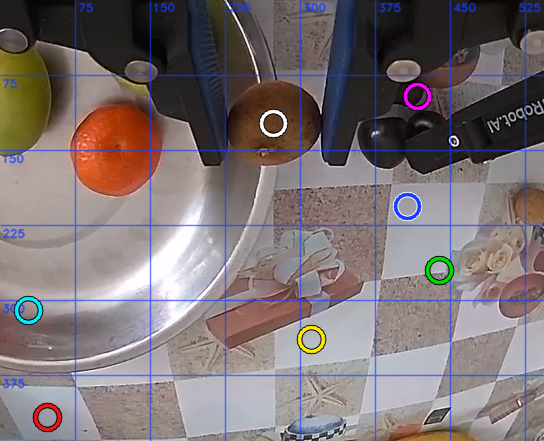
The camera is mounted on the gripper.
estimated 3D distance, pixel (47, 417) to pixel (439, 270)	292 millimetres
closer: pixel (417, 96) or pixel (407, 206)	pixel (417, 96)
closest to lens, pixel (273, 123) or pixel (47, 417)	pixel (273, 123)
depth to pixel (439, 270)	265 millimetres
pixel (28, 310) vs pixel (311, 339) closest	pixel (28, 310)
